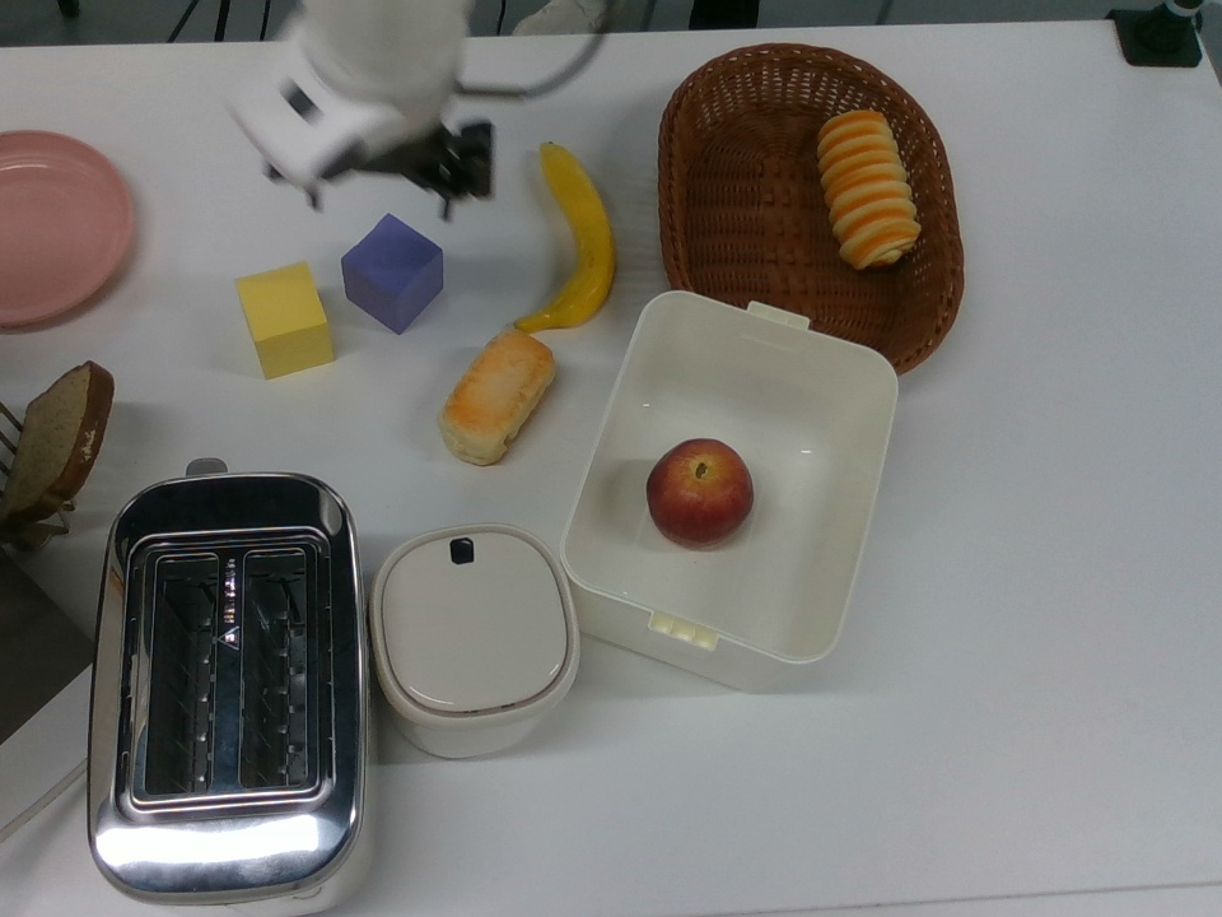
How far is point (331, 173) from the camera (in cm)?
73.7
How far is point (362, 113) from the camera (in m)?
0.60
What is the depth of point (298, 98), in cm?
60.0
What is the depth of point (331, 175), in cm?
73.7
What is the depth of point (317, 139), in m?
0.60
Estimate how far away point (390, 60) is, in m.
0.57
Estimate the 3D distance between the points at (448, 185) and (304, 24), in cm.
18.9
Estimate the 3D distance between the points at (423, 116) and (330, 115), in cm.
5.6
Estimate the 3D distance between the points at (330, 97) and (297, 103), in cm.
1.8
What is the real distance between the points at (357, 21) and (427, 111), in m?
0.10
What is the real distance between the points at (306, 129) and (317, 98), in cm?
1.7
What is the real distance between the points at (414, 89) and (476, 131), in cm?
12.8
